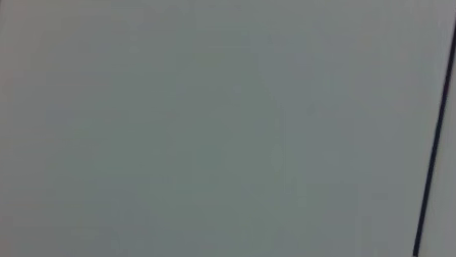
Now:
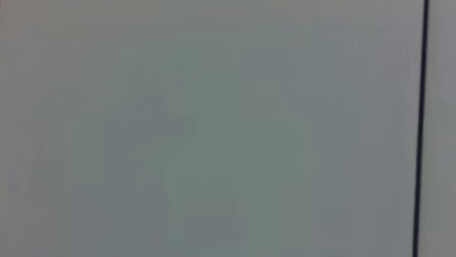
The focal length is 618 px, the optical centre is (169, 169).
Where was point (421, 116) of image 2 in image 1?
[453, 45]
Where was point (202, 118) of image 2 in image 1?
[222, 32]
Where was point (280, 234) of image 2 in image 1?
[291, 157]
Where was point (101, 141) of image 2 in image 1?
[115, 49]
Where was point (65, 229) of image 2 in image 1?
[72, 138]
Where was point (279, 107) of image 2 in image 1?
[304, 25]
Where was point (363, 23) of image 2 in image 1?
out of view
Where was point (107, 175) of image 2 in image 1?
[118, 85]
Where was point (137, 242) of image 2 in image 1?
[145, 155]
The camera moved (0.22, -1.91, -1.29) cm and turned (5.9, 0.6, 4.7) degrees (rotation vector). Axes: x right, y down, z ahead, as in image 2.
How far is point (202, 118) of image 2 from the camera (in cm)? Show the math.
Same point in image 1: (222, 32)
Lens distortion: small
Without the rotation = (222, 32) rotated by (-5.9, -0.6, -4.7) degrees = (206, 94)
Shift in y = 94 - 118 = -24 px
Pixels from centre = 94 - 169 = -75 px
Depth = (focal length * move down - pixels from centre * move ahead) / shift = (618 * (-1.91) - (-75) * (-1.29)) / (-24) = (-1180.38 - 96.75) / (-24) = -1277.13 / (-24) = 53.2 cm
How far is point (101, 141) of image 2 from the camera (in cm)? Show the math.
Same point in image 1: (115, 49)
Lens distortion: small
Without the rotation = (115, 49) rotated by (-5.9, -0.6, -4.7) degrees = (102, 119)
Shift in y = 119 - 141 = -22 px
Pixels from centre = 119 - 169 = -50 px
Depth = (focal length * move down - pixels from centre * move ahead) / shift = (618 * (-1.91) - (-50) * (-1.29)) / (-22) = (-1180.38 - 64.5) / (-22) = -1244.88 / (-22) = 56.6 cm
